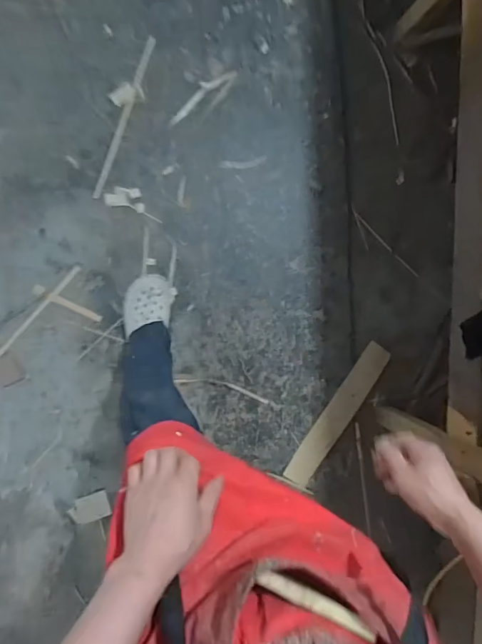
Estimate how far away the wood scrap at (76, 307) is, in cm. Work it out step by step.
Edges: (54, 297), (102, 320)
Real size ~ 13.0 cm
Apparent size = sqrt((102 - 54)**2 + (320 - 297)**2) = 53 px
Focal length ~ 440 px
Distance = focal length * real size / apparent size = 440 * 13.0 / 53 = 107.9 cm
